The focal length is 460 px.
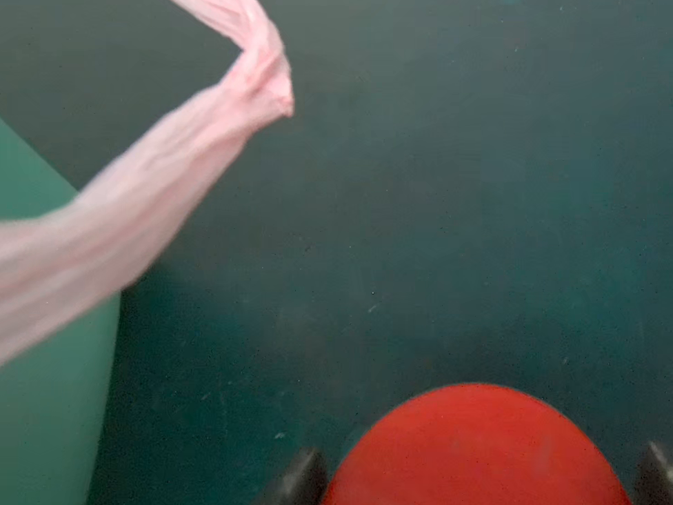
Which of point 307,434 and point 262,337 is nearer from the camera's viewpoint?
point 307,434

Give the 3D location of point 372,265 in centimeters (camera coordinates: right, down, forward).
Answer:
(1.5, 0.4, 17.7)

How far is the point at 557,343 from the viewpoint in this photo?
13.9 centimetres

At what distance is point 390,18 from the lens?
0.828 feet

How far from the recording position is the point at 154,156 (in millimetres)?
84

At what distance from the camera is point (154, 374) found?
0.184 m

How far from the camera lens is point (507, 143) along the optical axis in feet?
0.607

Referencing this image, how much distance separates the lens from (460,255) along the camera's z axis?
0.167m

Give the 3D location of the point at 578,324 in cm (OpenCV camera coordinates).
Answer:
(7.9, 2.3, 14.0)

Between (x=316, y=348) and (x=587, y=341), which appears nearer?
(x=587, y=341)

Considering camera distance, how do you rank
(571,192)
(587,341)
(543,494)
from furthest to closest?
(571,192), (587,341), (543,494)

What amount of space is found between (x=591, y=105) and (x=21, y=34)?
338mm

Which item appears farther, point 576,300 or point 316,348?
point 316,348

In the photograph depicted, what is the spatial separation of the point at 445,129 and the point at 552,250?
2.90 inches

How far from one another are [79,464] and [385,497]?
0.116 metres

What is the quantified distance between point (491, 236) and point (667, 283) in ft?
0.208

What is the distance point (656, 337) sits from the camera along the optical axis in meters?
0.129

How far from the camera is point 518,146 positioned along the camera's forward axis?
18.2 centimetres

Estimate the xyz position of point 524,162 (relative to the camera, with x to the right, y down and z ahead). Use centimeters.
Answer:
(7.7, -3.5, 17.8)

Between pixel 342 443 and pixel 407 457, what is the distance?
0.223 ft

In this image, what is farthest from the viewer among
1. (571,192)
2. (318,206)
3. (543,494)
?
(318,206)

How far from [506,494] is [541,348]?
74 mm

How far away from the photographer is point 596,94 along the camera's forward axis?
0.183 metres
